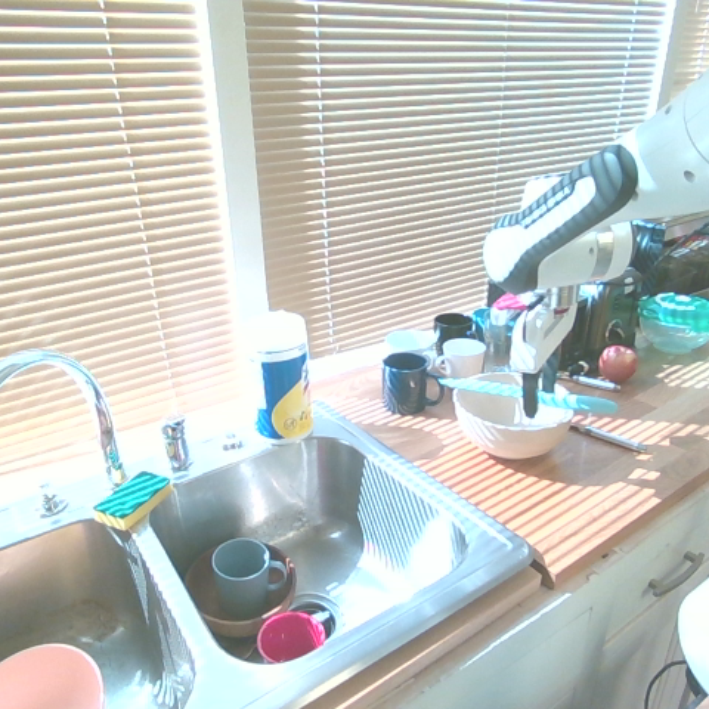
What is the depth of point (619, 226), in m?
0.676
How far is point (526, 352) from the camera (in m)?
0.783
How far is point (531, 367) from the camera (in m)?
0.786
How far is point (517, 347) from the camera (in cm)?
78.9
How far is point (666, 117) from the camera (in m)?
0.489
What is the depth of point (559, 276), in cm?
68.6
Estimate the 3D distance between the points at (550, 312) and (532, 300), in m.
0.033
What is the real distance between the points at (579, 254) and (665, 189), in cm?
17.7
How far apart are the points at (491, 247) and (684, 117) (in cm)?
25.4
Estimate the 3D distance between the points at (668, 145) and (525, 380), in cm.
41.7
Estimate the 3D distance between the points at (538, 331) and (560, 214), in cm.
22.5
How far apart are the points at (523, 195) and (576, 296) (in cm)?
15.8
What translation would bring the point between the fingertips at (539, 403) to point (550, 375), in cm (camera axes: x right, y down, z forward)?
2.2, -4.4, 1.4
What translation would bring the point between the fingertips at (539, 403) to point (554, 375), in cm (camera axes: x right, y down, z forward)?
2.7, -4.4, 1.0
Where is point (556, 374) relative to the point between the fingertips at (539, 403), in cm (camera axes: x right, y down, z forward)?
2.9, -4.6, 0.7
